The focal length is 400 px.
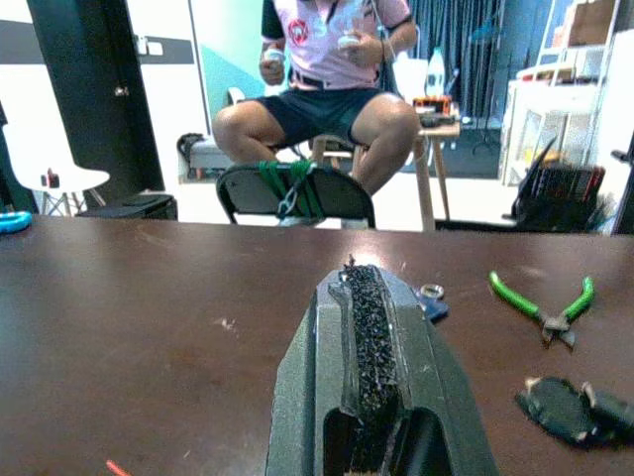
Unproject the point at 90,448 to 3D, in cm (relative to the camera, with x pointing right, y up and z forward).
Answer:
(-15.6, -14.6, 27.4)

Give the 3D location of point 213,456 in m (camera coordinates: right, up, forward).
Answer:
(-0.069, -0.145, 0.263)

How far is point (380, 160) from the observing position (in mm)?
1111

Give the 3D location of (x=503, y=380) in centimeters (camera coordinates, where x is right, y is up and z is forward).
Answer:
(14.4, -11.2, 31.2)

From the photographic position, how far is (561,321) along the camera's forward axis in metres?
0.362

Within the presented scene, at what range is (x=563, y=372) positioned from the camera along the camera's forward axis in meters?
0.317

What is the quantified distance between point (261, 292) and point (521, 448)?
0.289 m

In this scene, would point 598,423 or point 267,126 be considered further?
point 267,126

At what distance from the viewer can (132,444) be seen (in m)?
0.276

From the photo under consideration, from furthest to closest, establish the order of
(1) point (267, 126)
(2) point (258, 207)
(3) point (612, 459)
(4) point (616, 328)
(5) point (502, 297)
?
(1) point (267, 126) → (2) point (258, 207) → (5) point (502, 297) → (4) point (616, 328) → (3) point (612, 459)

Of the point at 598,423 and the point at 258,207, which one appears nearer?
the point at 598,423

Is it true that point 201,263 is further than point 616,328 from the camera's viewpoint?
Yes

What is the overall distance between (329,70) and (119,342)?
1.046 meters

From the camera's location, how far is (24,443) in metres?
0.282

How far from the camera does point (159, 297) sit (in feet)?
1.496

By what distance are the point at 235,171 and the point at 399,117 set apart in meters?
0.447

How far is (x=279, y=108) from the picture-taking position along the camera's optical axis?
3.969 ft

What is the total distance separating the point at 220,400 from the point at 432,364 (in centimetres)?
27.2

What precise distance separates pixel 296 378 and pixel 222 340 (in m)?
0.325

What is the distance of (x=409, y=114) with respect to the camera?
104.4 centimetres

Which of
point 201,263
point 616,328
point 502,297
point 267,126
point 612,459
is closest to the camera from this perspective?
point 612,459

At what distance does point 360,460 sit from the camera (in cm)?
7.1

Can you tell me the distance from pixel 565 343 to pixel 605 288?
0.125m
